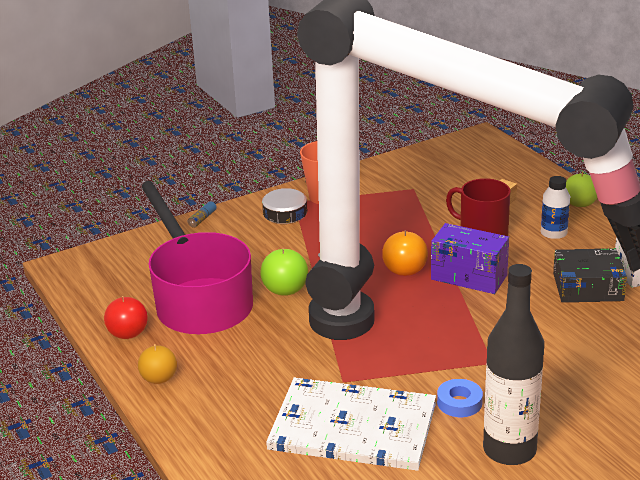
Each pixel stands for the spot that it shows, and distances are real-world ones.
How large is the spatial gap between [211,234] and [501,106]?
0.641m

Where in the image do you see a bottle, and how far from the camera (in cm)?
(555,209), 215.1 cm

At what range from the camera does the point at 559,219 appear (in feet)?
7.091

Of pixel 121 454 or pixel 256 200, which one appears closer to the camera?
pixel 256 200

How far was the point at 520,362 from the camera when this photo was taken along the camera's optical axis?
1583mm

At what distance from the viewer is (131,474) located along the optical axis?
2.714m

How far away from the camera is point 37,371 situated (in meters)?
3.055

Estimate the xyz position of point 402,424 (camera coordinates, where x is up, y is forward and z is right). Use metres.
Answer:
(-0.268, 1.737, 0.120)

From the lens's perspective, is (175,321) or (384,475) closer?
(384,475)

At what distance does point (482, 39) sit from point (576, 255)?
274.4 cm

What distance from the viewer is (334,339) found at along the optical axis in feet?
6.366

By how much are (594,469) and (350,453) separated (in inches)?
13.37

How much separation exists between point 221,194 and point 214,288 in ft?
6.224

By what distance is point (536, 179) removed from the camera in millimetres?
2374

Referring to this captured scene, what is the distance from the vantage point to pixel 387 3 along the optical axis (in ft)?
15.908

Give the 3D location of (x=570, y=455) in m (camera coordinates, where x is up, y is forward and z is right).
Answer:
(-0.304, 1.689, 0.353)

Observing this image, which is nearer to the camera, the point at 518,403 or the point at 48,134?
the point at 518,403

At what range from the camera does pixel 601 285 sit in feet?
6.526
